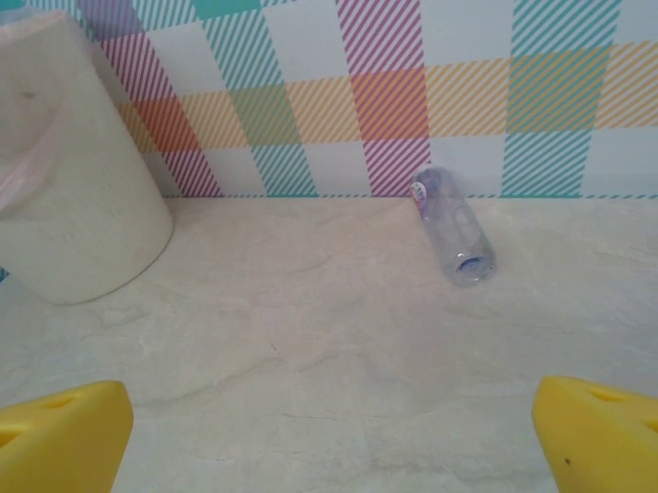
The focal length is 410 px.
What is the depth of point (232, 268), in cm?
52.9
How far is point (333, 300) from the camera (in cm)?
45.0
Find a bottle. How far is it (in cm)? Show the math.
Position in the image: (463, 247)
Endpoints: (429, 234), (472, 212)
Size in pixels = sqrt((472 - 429)**2 + (234 - 212)**2) = 48 px
Actual size ~ 5.1 cm
Depth = focal length * actual size / size in pixels = 410 * 5.1 / 48 = 43.6 cm
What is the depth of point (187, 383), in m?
0.415
